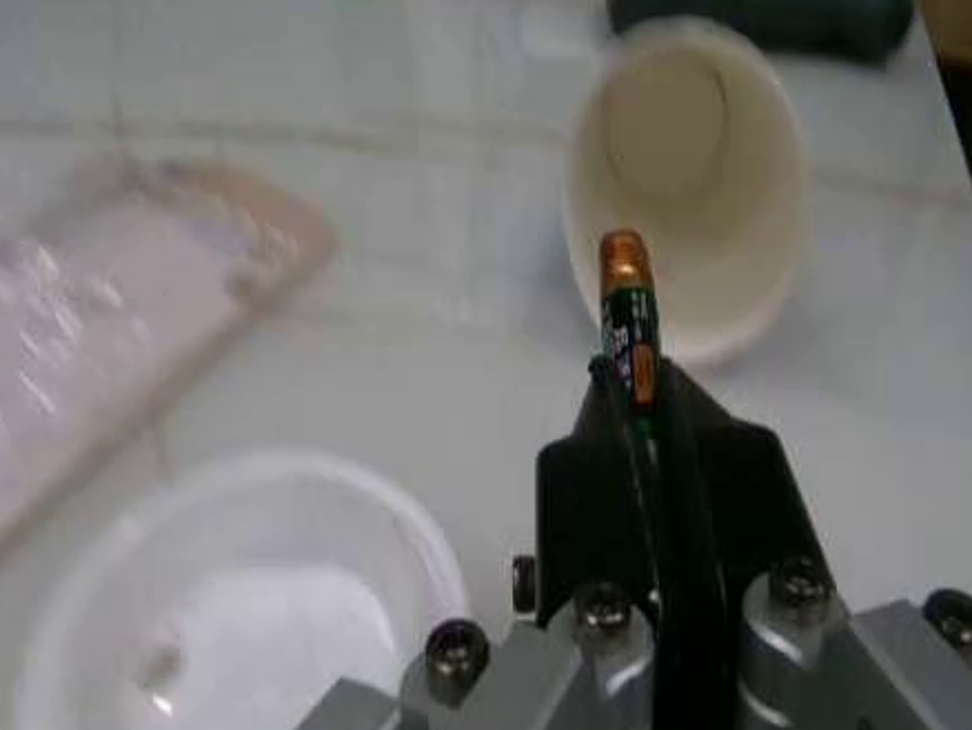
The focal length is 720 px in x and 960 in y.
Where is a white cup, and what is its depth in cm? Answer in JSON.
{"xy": [680, 183], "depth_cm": 27.5}
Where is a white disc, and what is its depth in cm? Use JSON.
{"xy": [240, 649], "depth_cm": 19.6}
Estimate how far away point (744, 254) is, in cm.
27.0
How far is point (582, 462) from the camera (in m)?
0.12
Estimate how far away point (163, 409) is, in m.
0.25
